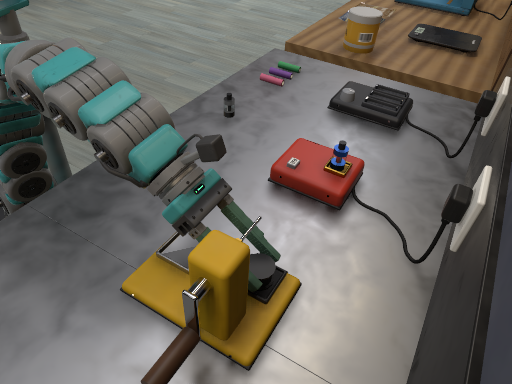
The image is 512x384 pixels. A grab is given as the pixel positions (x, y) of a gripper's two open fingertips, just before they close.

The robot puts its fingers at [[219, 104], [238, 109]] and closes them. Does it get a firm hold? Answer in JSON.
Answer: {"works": true}

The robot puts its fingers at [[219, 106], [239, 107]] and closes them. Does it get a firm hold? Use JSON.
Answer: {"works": true}

